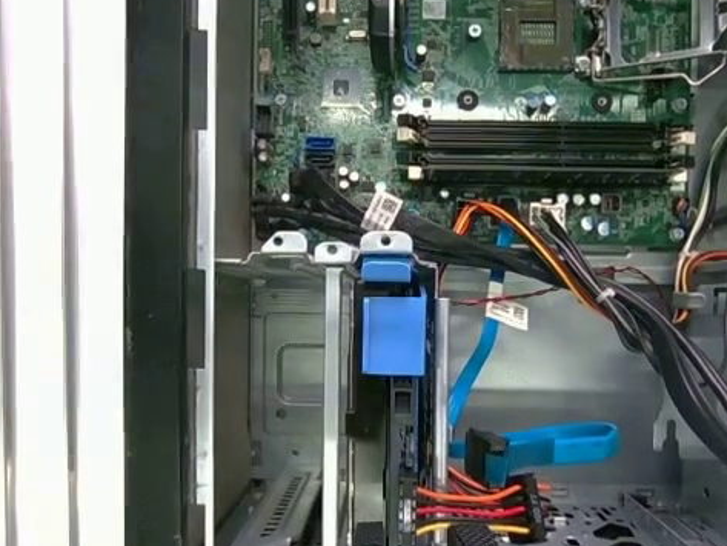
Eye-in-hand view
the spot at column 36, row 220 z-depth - 378 millimetres
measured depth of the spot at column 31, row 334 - 375 millimetres
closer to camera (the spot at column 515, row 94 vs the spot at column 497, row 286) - The spot at column 497, row 286
